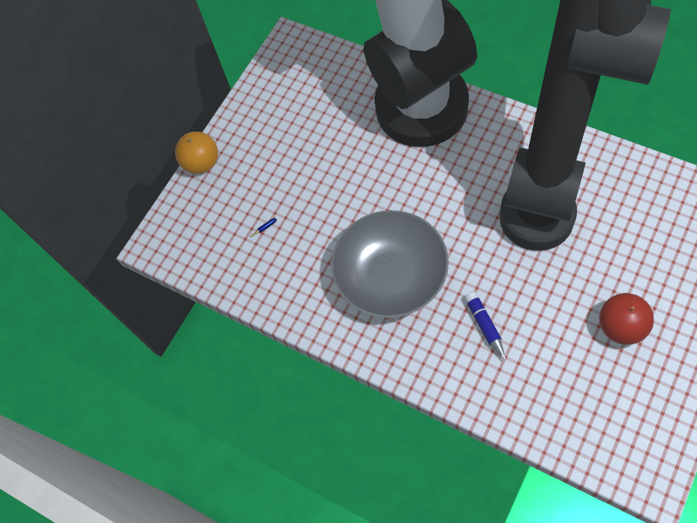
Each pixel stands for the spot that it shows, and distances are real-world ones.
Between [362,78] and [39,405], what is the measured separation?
3.860 ft

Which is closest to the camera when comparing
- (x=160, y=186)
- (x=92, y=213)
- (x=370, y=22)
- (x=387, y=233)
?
(x=387, y=233)

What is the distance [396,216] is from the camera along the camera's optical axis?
113.7 cm

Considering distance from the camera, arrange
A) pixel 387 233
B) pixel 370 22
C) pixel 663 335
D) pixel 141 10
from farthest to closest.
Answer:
pixel 370 22
pixel 141 10
pixel 387 233
pixel 663 335

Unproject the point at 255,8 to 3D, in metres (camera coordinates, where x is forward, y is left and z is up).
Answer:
(2.349, 0.274, 0.746)

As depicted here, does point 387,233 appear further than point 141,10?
No

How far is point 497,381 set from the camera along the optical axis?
1.059 meters

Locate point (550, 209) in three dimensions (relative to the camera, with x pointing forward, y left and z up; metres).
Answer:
(1.036, -0.262, 0.067)

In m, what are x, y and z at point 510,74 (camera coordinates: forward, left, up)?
(2.158, -0.438, 0.506)

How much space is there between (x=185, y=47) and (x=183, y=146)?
383 mm

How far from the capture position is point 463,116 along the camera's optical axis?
1.202 meters

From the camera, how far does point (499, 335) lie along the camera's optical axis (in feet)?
3.520

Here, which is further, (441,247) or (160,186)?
(160,186)

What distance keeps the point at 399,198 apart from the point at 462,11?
1.263 metres

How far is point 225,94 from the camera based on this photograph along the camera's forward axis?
170.1 centimetres

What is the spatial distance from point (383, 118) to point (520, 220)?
264 millimetres

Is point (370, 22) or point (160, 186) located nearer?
point (160, 186)

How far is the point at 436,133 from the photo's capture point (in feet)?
3.905

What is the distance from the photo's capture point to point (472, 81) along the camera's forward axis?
2.162 metres

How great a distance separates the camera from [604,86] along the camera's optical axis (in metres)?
2.111

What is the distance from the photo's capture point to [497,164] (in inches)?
47.03

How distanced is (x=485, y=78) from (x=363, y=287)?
3.974 ft

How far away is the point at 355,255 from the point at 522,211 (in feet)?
0.795
